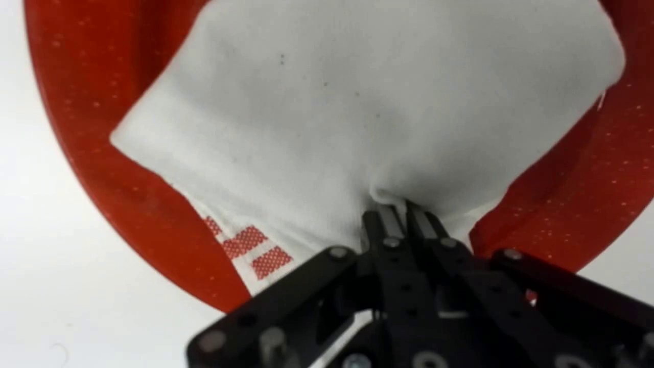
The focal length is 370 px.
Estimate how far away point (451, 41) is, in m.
0.16
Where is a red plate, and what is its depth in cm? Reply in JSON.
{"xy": [103, 42], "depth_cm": 15.4}
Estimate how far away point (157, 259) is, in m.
0.18
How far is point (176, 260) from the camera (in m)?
0.18
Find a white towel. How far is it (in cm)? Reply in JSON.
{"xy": [325, 106], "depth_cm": 16.7}
